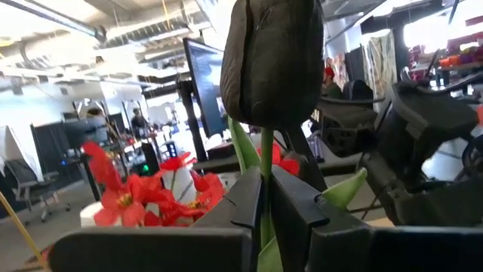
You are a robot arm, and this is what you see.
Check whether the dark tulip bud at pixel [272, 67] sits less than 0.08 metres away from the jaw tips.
yes

